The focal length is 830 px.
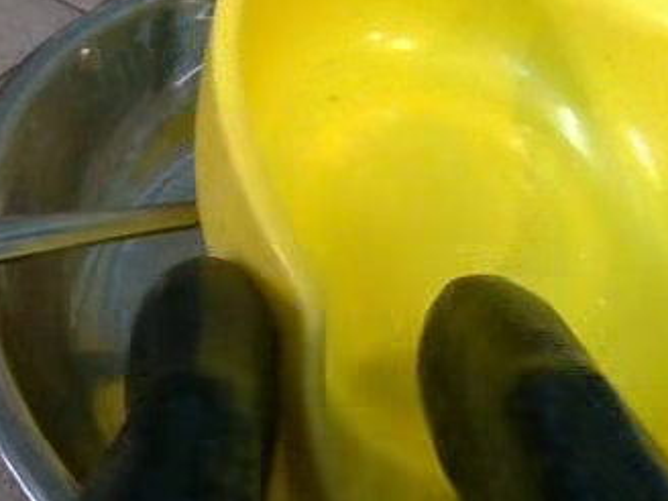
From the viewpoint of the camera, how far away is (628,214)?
0.558 feet

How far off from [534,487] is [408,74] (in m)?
0.115

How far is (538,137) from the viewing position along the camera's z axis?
173 millimetres

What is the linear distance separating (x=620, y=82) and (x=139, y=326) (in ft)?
0.395

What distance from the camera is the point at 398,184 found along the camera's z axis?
0.520ft

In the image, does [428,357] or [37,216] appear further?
[37,216]

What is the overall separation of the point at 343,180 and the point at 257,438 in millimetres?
87

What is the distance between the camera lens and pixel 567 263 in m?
0.166

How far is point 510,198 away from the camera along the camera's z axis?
0.167 metres

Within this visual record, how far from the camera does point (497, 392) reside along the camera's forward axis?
0.077 m

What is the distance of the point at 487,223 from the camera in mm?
162

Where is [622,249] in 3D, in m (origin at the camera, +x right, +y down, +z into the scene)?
(0.058, 0.000, 0.168)

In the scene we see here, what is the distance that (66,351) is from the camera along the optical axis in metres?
0.132

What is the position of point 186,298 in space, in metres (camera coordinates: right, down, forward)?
(-0.016, 0.005, 0.087)

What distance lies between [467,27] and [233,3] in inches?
3.07

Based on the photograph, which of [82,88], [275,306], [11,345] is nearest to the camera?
[275,306]

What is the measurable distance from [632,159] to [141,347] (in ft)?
0.401

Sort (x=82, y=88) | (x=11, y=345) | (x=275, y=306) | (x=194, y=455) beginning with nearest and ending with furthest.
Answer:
1. (x=194, y=455)
2. (x=275, y=306)
3. (x=11, y=345)
4. (x=82, y=88)

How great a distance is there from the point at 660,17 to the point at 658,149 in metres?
0.026

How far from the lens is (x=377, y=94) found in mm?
163

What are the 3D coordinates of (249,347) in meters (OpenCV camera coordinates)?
(-0.009, 0.010, 0.083)

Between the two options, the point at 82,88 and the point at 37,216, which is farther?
the point at 82,88
